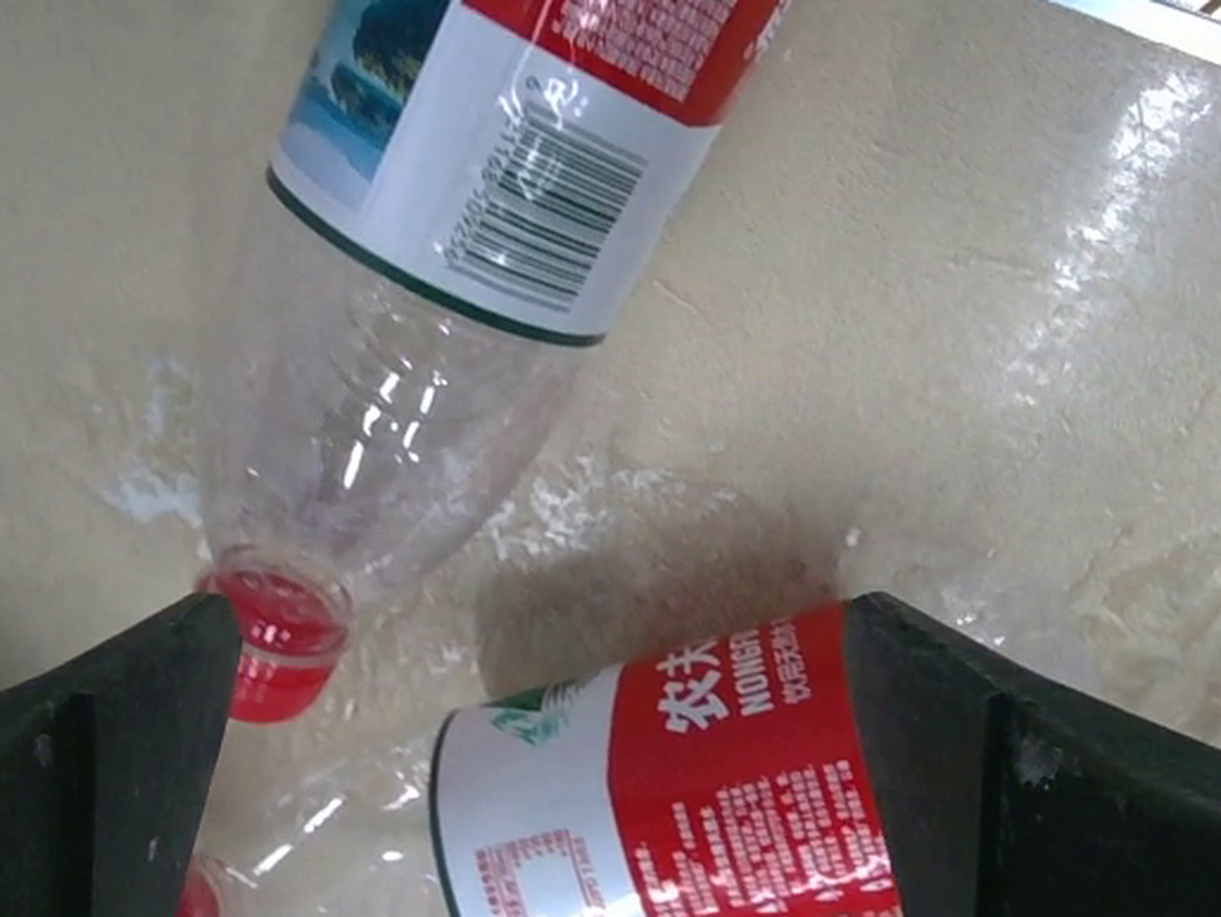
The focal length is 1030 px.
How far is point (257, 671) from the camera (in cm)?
19.9
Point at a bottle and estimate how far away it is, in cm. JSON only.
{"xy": [533, 55], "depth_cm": 13.5}
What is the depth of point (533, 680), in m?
0.25
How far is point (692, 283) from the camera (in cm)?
20.7
